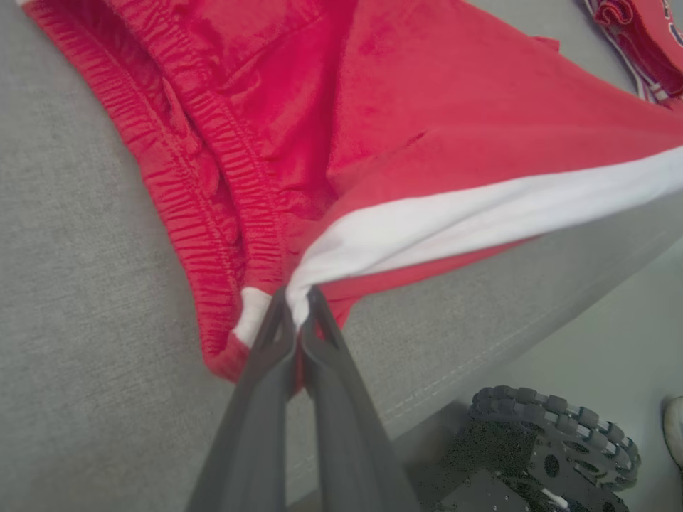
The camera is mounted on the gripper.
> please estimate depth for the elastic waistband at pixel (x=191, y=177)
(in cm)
13
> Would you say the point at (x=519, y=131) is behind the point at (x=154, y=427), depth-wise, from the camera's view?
yes
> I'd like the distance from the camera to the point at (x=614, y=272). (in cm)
26
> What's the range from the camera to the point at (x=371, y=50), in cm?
19
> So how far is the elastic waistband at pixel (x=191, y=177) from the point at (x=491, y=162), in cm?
12
